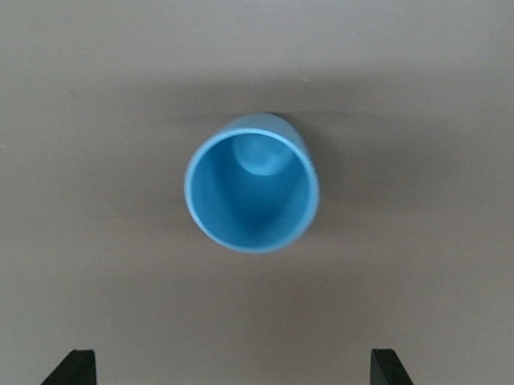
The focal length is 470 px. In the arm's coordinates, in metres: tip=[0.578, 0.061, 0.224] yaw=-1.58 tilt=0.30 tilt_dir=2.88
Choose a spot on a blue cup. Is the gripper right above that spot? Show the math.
Blue cup: pixel (251, 187)
Spot straight below the gripper: (272, 157)
Gap right in the image ≈ -0.016 m
Gap up in the image ≈ -0.021 m
Image right, in the arm's axes = (cos(yaw), sin(yaw)) = (cos(-1.58), sin(-1.58)) = (-0.009, -1.000)
Image up, in the arm's axes = (-sin(yaw), cos(yaw)) = (1.000, -0.009)
Move = gap right × image right + gap up × image up = -0.016 × (-0.009, -1.000) + (-0.021) × (1.000, -0.009) = (-0.021, 0.016) m
New position = tip + move = (0.578, 0.061) + (-0.021, 0.016) = (0.557, 0.077) m
Distance to move = √((-0.021)² + 0.016²) = 0.026 m
Lined up (within 0.02 m)? 0.026 ≥ 0.02, so no
